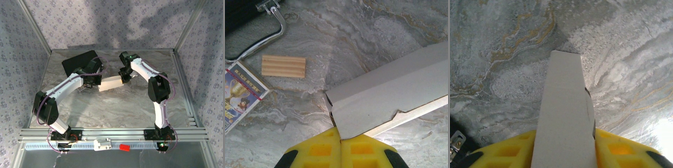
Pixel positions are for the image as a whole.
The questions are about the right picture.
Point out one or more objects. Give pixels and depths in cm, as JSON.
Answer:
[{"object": "paper box", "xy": [564, 104], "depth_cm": 8.7}]

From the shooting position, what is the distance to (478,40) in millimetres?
137

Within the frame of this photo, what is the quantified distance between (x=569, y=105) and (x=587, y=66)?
0.216 ft

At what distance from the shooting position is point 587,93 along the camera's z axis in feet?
0.322

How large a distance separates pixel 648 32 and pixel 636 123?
0.404 ft

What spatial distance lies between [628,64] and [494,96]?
0.164m

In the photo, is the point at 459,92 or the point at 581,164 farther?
the point at 459,92

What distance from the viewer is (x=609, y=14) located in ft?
0.359

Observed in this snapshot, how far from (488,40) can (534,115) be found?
4.50 inches

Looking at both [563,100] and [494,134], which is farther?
[494,134]

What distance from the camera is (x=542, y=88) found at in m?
0.168

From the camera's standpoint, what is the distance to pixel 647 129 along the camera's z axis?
7.62 inches

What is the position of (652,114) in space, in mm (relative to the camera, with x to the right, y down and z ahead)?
(112, 37, 173)

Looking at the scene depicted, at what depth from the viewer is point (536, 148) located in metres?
0.067

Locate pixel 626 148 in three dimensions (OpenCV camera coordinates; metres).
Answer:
(0.033, 0.033, 0.072)

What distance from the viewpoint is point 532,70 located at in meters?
0.153

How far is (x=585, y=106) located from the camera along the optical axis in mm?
88

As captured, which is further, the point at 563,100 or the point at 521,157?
the point at 563,100
